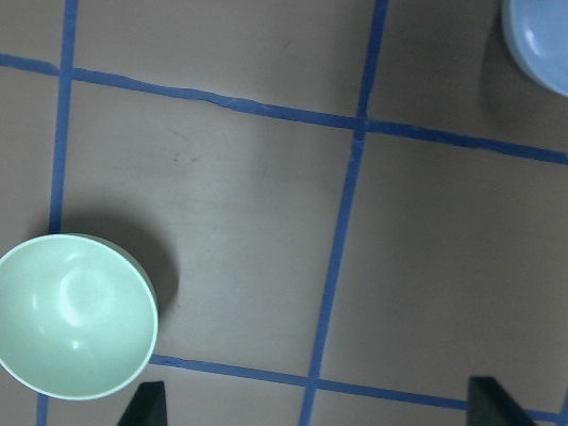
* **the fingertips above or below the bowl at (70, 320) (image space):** below
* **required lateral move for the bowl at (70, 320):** left
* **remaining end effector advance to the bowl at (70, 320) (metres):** 0.264
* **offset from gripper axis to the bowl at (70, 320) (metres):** 0.193 left, 0.066 down
